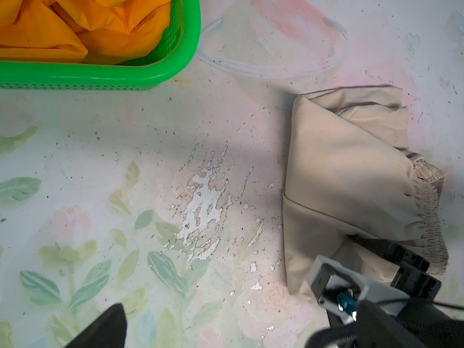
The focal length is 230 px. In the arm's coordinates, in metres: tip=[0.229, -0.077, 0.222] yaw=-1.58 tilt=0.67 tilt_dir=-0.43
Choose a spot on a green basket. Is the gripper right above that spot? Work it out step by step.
Green basket: at (138, 74)
Spot straight below the gripper: (184, 243)
Error right in the picture: about -0.054 m
Error up in the picture: about 0.150 m
Picture right, in the arm's axes = (cos(yaw), sin(yaw)) = (cos(-1.58), sin(-1.58)) = (-0.009, -1.000)
Picture up, in the arm's axes = (-sin(yaw), cos(yaw)) = (1.000, -0.009)
Move = error right * picture right + error up * picture up = -0.054 * (-0.009, -1.000) + 0.150 * (1.000, -0.009) = (0.150, 0.053) m
New position = tip + move = (0.229, -0.077) + (0.150, 0.053) = (0.379, -0.024) m
Length of the move = sqrt(0.150^2 + 0.053^2) = 0.159 m
Lined up (within 0.02 m)? 0.159 >= 0.02, so no
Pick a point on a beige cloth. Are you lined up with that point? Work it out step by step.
Beige cloth: at (361, 187)
Spot straight below the gripper: (184, 243)
Error right in the picture: about 0.263 m
Error up in the picture: about 0.068 m
Picture right, in the arm's axes = (cos(yaw), sin(yaw)) = (cos(-1.58), sin(-1.58)) = (-0.009, -1.000)
Picture up, in the arm's axes = (-sin(yaw), cos(yaw)) = (1.000, -0.009)
Move = error right * picture right + error up * picture up = 0.263 * (-0.009, -1.000) + 0.068 * (1.000, -0.009) = (0.066, -0.264) m
New position = tip + move = (0.229, -0.077) + (0.066, -0.264) = (0.295, -0.341) m
Length of the move = sqrt(0.066^2 + (-0.264)^2) = 0.272 m
Lined up (within 0.02 m)? 0.272 >= 0.02, so no
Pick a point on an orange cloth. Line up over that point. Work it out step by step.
Orange cloth: at (73, 5)
Spot straight below the gripper: (184, 243)
Error right in the picture: about -0.112 m
Error up in the picture: about 0.209 m
Picture right, in the arm's axes = (cos(yaw), sin(yaw)) = (cos(-1.58), sin(-1.58)) = (-0.009, -1.000)
Picture up, in the arm's axes = (-sin(yaw), cos(yaw)) = (1.000, -0.009)
Move = error right * picture right + error up * picture up = -0.112 * (-0.009, -1.000) + 0.209 * (1.000, -0.009) = (0.210, 0.110) m
New position = tip + move = (0.229, -0.077) + (0.210, 0.110) = (0.439, 0.033) m
Length of the move = sqrt(0.210^2 + 0.110^2) = 0.237 m
Already lined up (within 0.02 m)? 0.237 >= 0.02, so no
